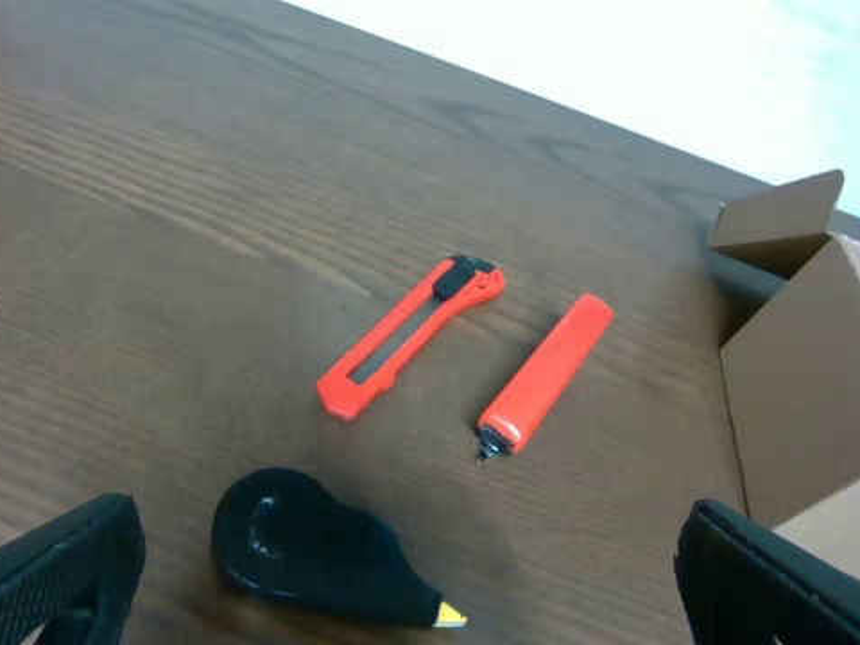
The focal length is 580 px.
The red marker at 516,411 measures 21 millimetres across.
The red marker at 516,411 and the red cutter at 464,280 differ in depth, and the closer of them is the red marker.
